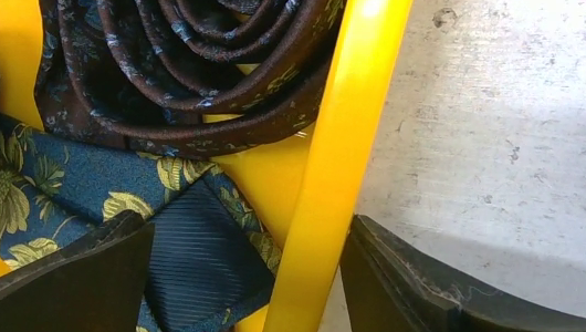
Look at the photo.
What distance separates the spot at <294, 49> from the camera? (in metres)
Depth: 0.118 m.
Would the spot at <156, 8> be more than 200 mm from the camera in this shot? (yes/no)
No
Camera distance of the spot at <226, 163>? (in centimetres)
About 17.1 cm.
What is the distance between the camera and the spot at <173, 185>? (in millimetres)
Its depth is about 165 mm.
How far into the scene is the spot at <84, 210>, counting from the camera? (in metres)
Somewhere near 0.175 m.
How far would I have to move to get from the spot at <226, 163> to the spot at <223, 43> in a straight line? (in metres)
Roughly 0.054 m.
